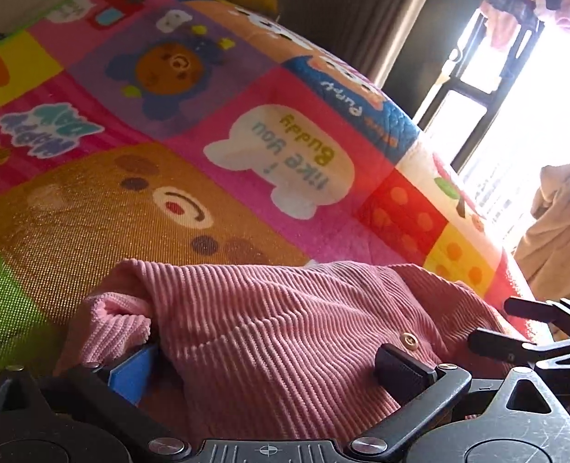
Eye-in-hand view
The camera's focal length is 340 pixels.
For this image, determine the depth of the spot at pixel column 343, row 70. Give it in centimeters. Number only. 49.7
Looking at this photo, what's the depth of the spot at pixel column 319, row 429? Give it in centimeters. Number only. 10.3
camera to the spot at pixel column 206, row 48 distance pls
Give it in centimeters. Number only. 38.8
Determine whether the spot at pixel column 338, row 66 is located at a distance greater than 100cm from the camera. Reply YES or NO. NO
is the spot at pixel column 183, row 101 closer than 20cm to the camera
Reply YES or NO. NO
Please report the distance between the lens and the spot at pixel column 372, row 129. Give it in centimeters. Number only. 41.2
